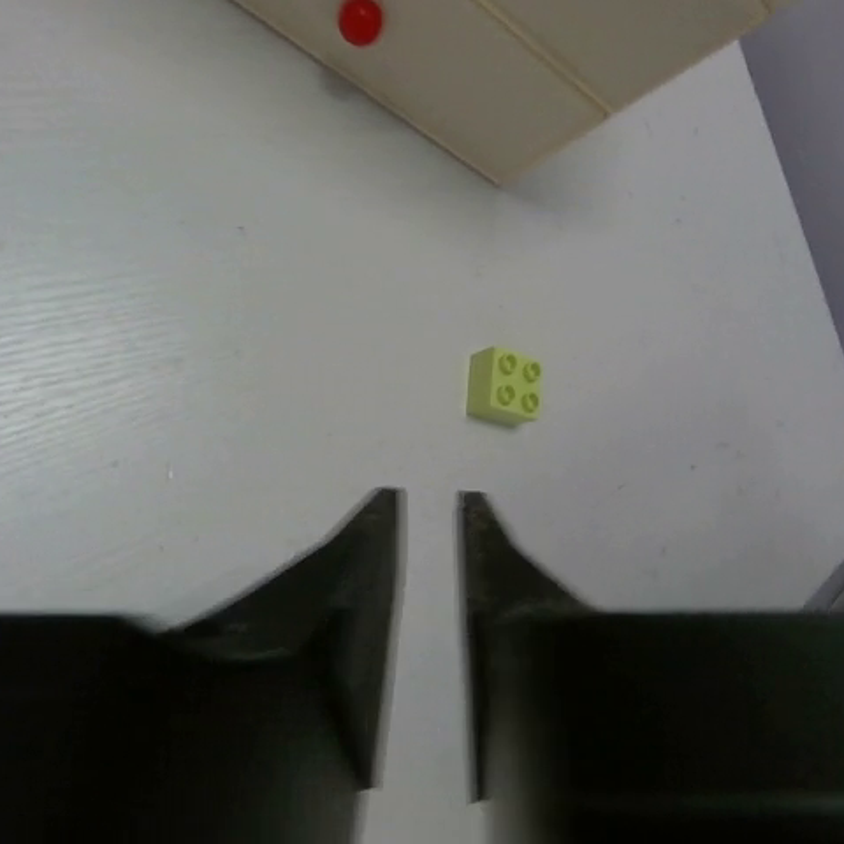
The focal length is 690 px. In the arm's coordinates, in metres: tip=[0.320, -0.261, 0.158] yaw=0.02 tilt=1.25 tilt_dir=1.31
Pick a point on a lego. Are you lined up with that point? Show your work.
Lego: at (503, 396)
Going straight down, the gripper lands at: (201, 551)
Gap right in the picture ≈ 0.128 m
Gap up in the picture ≈ 0.078 m
Picture right, in the arm's axes = (cos(yaw), sin(yaw)) = (cos(0.02), sin(0.02)) = (1.000, 0.020)
Picture up, in the arm's axes = (-sin(yaw), cos(yaw)) = (-0.020, 1.000)
Move = gap right × picture right + gap up × picture up = 0.128 × (1.000, 0.020) + 0.078 × (-0.020, 1.000) = (0.126, 0.081) m
Target = tip + move = (0.320, -0.261) + (0.126, 0.081) = (0.446, -0.180) m
Distance to move = √(0.126² + 0.081²) = 0.150 m
Lined up (within 0.02 m)? 0.150 ≥ 0.02, so no
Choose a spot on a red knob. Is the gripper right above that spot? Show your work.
Red knob: at (366, 27)
Going straight down, the gripper lands at: (201, 551)
Gap right in the picture ≈ 0.030 m
Gap up in the picture ≈ 0.218 m
Picture right, in the arm's axes = (cos(yaw), sin(yaw)) = (cos(0.02), sin(0.02)) = (1.000, 0.020)
Picture up, in the arm's axes = (-sin(yaw), cos(yaw)) = (-0.020, 1.000)
Move = gap right × picture right + gap up × picture up = 0.030 × (1.000, 0.020) + 0.218 × (-0.020, 1.000) = (0.026, 0.219) m
Target = tip + move = (0.320, -0.261) + (0.026, 0.219) = (0.346, -0.042) m
Distance to move = √(0.026² + 0.219²) = 0.221 m
Lined up (within 0.02 m)? 0.221 ≥ 0.02, so no
